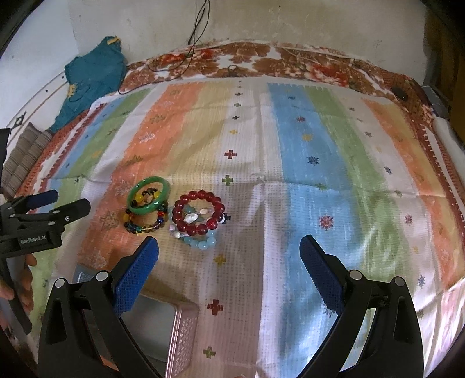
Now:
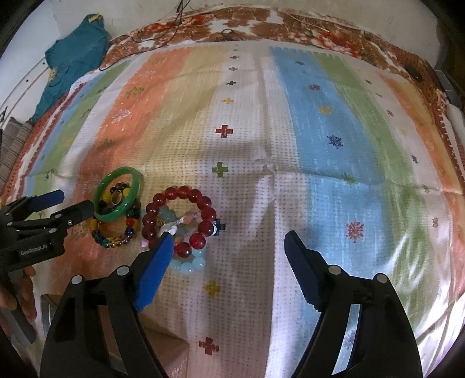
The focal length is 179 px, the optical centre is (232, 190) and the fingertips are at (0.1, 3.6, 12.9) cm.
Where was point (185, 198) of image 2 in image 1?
[203, 198]
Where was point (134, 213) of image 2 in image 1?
[164, 208]
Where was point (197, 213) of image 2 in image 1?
[211, 208]
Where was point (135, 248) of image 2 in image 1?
[162, 234]
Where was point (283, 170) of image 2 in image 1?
[270, 180]
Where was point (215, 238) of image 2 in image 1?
[223, 225]
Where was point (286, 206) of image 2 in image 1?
[273, 204]
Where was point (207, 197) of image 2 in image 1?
[219, 197]
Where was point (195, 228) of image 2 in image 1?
[210, 216]
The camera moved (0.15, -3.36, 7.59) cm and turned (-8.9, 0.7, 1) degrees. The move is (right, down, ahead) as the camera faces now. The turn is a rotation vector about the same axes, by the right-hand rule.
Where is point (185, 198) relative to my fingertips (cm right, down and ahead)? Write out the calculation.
Match in image 1: (203, 198)
Lens distortion: small
With the camera's turn undone = (203, 198) rotated by (8.9, -0.7, -1) degrees = (200, 171)
Parallax in y = 171 - 198 = -27 px
Pixels from centre = 171 - 190 = -19 px
Depth = (focal length × move down - pixels from centre × move ahead) / parallax = (179 × (-3.36) - (-19) × 7.59) / (-27) = (-601.44 - (-144.21)) / (-27) = -457.23 / (-27) = 16.9 cm
Right of the camera = (x - centre x) × depth / focal length = (185 - 232) × 16.9 / 179 = -4.4 cm
Down from the camera = (y - centre y) × depth / focal length = (198 - 190) × 16.9 / 179 = 0.8 cm
From the fingertips = (right, down, depth) - fingertips = (-4.4, 0.8, 16.9) - (0.1, 3.6, 12.9) = (-4.5, -2.8, 4.0) cm
Between the fingers? no
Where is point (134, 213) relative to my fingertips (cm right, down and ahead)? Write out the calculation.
Match in image 1: (164, 208)
Lens distortion: significant, but it mostly cancels in the depth
With the camera's turn undone = (164, 208) rotated by (8.9, -0.7, -1) degrees = (162, 181)
Parallax in y = 181 - 213 = -32 px
Pixels from centre = 181 - 190 = -9 px
Depth = (focal length × move down - pixels from centre × move ahead) / parallax = (179 × (-3.36) - (-9) × 7.59) / (-32) = (-601.44 - (-68.31)) / (-32) = -533.13 / (-32) = 16.7 cm
Right of the camera ≈ -10.2 cm
Down from the camera ≈ 2.4 cm
From the fingertips = (right, down, depth) - fingertips = (-10.2, 2.4, 16.7) - (0.1, 3.6, 12.9) = (-10.3, -1.2, 3.8) cm
Between the fingers? no
